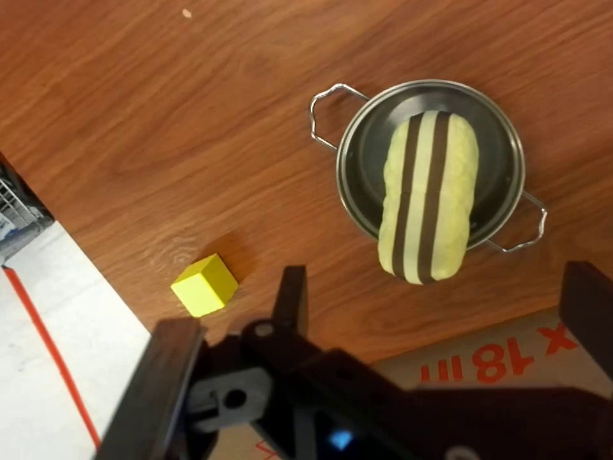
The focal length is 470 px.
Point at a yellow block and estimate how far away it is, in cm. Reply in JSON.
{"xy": [204, 286], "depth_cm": 32.5}
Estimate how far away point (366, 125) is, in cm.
26.8
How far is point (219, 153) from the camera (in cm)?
31.0
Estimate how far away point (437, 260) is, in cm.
22.4
